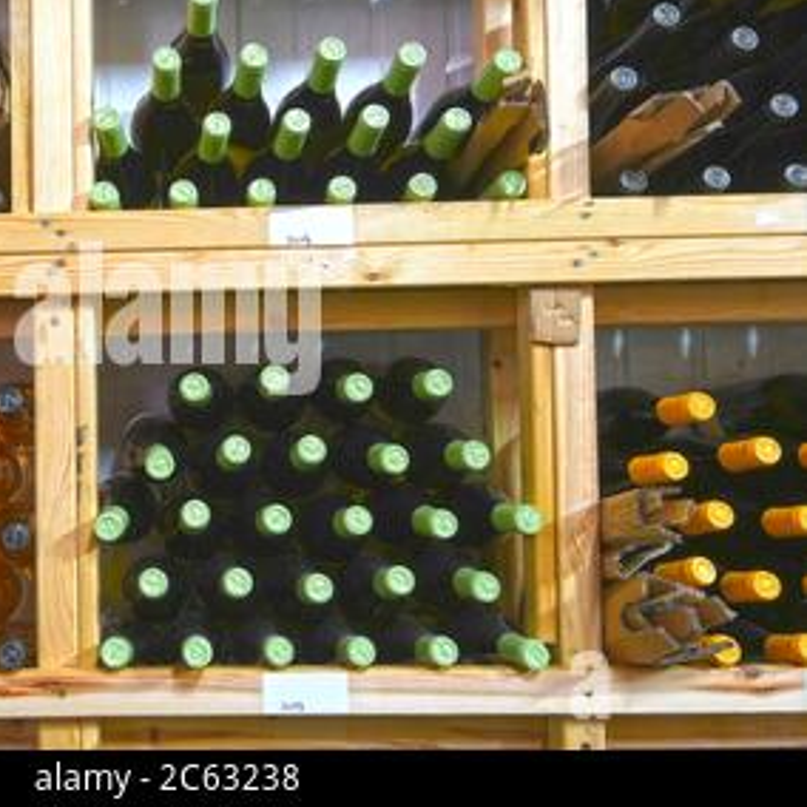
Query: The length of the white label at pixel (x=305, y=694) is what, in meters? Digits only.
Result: 0.08
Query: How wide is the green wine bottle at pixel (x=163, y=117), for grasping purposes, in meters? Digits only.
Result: 0.06
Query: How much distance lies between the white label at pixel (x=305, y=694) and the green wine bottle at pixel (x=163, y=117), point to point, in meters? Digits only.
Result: 0.58
